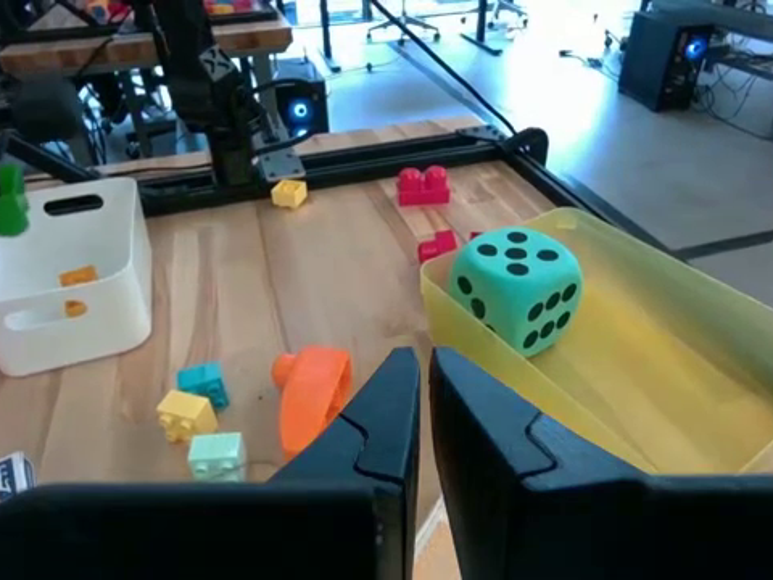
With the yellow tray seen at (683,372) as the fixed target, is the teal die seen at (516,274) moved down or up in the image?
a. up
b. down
b

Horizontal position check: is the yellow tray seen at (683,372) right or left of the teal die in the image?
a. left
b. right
b

